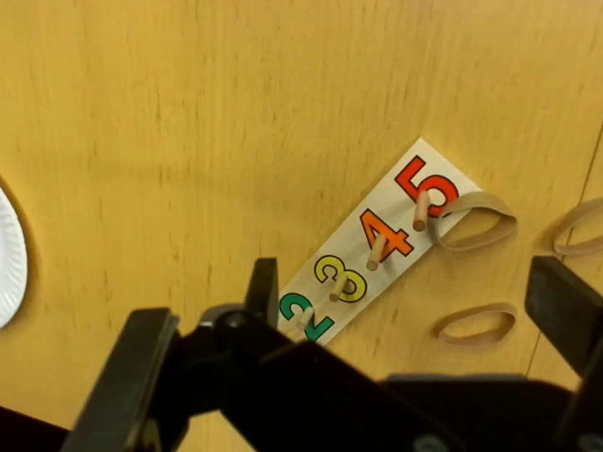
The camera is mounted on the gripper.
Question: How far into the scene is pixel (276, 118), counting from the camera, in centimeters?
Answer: ~31.5 centimeters

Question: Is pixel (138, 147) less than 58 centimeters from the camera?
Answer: yes

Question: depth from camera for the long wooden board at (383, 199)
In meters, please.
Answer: ~0.298 meters

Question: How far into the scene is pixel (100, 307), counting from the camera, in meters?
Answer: ~0.438 meters

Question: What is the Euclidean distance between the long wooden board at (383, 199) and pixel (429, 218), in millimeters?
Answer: ~32 millimeters

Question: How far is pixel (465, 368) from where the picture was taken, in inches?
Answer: ~13.1 inches

